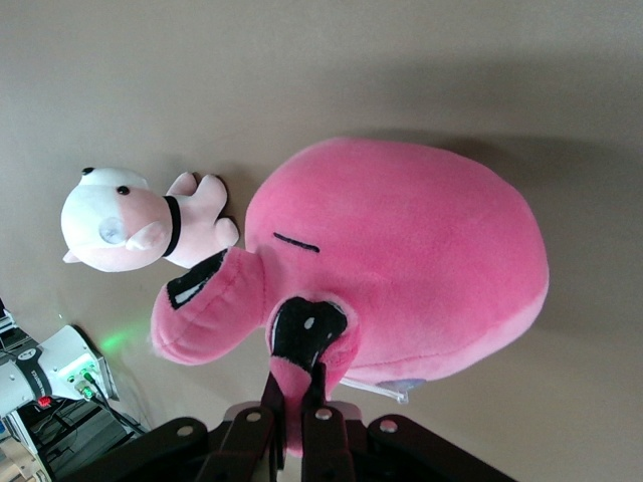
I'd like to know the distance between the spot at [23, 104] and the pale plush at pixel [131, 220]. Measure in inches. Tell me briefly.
About 21.4 inches, straight-line.
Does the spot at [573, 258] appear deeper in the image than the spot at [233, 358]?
no
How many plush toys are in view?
Two
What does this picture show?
A black gripper is at a large plush toy lying on a plain surface, with a smaller plush toy beside it and part of some white equipment at the lower left.
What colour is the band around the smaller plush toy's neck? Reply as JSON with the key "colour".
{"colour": "black"}
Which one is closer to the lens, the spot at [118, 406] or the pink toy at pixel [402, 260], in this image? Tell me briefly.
Should be the pink toy at pixel [402, 260].
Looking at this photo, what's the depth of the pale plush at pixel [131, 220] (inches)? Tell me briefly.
15.1 inches, roughly.
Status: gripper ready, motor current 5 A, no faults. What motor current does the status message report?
5 A
